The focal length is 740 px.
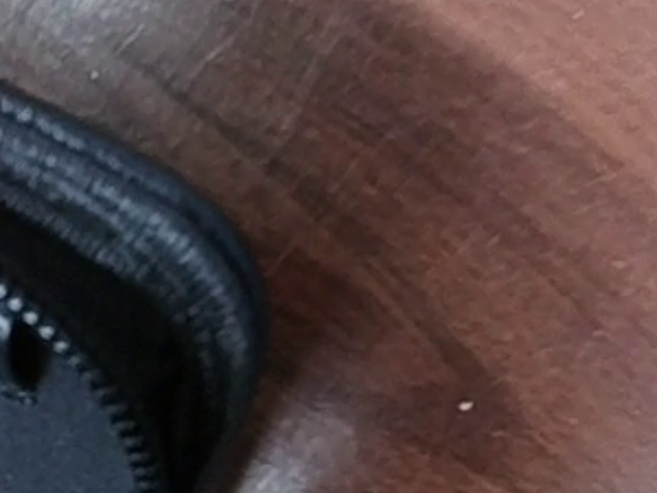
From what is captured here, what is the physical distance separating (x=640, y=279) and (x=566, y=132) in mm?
25

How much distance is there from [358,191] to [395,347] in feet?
0.08

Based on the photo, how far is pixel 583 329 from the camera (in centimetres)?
11.0

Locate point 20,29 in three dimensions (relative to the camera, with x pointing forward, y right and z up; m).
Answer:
(0.120, -0.054, 0.039)

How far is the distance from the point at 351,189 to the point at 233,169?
19mm

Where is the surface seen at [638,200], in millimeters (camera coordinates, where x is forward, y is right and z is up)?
(108, 48, 8)

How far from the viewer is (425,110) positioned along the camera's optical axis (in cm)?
11.2

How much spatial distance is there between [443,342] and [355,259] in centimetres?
1.9

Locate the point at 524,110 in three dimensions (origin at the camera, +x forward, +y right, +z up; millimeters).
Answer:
(110, 30, 21)

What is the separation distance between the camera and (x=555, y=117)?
0.11m

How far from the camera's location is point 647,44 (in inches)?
4.22

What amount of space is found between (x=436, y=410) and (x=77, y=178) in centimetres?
6.4

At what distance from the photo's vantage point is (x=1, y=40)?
12.1 centimetres

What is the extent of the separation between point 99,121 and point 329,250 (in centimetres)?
4.4

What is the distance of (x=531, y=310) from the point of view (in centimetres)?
11.1

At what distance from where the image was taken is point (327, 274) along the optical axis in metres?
0.12

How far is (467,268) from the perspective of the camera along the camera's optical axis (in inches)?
4.42

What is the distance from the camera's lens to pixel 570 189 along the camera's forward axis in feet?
0.36
